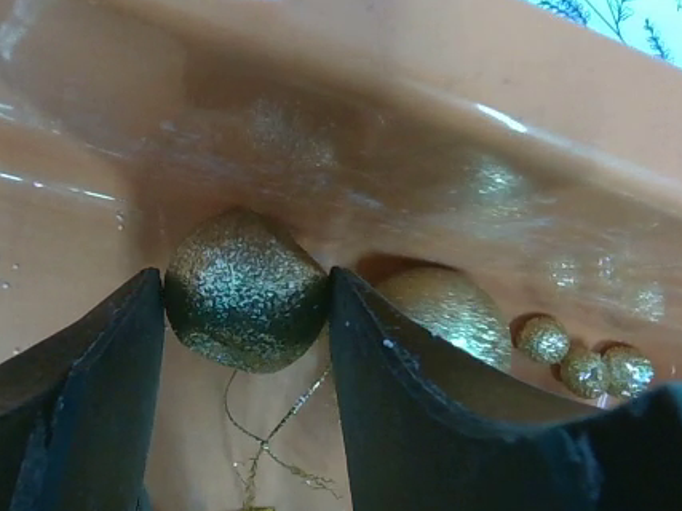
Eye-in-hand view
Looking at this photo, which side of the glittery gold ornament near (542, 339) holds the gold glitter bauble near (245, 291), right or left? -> left
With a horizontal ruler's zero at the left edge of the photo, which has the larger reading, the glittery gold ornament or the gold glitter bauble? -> the glittery gold ornament
